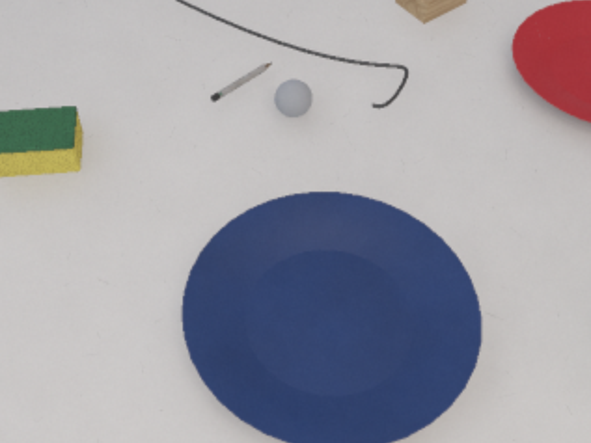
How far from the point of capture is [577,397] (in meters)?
0.644

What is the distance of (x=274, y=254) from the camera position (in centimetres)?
71.1

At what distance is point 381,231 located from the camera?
720mm

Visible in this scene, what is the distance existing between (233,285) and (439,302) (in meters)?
0.177

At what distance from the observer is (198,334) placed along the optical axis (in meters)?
0.643

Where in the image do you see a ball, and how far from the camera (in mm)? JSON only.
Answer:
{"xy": [293, 97], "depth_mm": 796}

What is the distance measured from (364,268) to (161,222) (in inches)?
7.71

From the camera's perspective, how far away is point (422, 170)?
0.786 metres

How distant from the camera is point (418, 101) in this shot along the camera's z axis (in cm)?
84.6

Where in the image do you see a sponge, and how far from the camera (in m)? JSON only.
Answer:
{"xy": [34, 142], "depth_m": 0.741}

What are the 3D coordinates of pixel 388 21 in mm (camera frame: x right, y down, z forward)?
(110, -238, 929)

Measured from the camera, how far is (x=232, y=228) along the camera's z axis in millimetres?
707

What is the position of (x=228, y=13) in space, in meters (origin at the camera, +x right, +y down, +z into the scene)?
(-0.081, -0.251, 0.932)

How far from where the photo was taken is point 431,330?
0.666 meters
